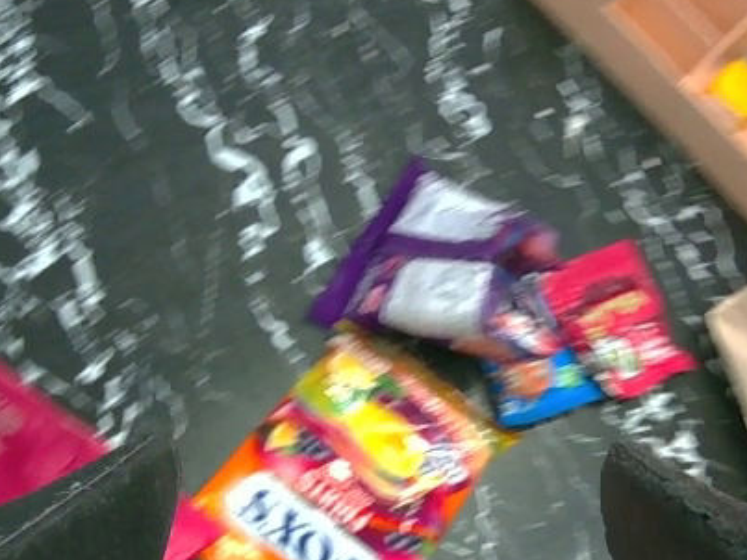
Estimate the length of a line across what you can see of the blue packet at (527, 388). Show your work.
True size ≈ 6.3 cm
Opposite edges: (492, 397), (585, 376)
Size in pixels = √((585 − 492)² + (397 − 376)²) = 95 px
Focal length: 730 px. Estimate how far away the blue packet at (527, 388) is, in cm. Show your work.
Depth = focal length × true size / size in pixels = 730 × 6.3 / 95 = 48.4 cm
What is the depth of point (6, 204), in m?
0.451
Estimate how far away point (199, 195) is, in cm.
47.7
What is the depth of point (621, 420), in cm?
49.1
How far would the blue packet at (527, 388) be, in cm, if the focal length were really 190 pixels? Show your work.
Depth = focal length × true size / size in pixels = 190 × 6.3 / 95 = 12.6 cm
